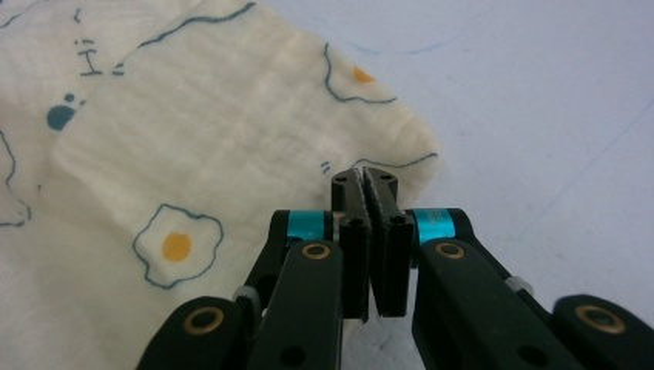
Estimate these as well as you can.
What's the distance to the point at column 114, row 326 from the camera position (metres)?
Around 0.092 m.
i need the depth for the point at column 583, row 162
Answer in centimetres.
Close to 12.0 cm.
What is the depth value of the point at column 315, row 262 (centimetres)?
I'd estimate 6.8 cm.
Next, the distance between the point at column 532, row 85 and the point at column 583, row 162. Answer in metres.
Somewhere around 0.035 m.
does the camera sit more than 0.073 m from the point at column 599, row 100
yep
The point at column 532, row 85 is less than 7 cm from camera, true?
nope
